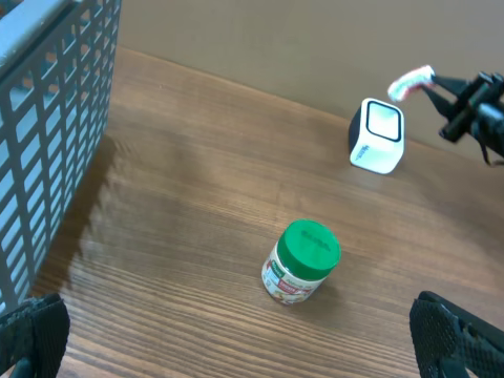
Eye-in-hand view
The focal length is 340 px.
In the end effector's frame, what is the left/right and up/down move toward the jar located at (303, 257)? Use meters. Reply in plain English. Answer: To line the gripper up with the jar located at (303, 257) in its own frame, it should move 0.064 meters to the right and 0.148 meters down.
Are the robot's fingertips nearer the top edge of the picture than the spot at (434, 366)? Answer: Yes.
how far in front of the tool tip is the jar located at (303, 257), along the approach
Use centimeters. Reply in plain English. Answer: For the fingertips to be even with the jar located at (303, 257), the arm must advance 21.7 centimeters.
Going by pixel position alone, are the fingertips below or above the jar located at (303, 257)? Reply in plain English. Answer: In the camera image, the fingertips are below the jar located at (303, 257).
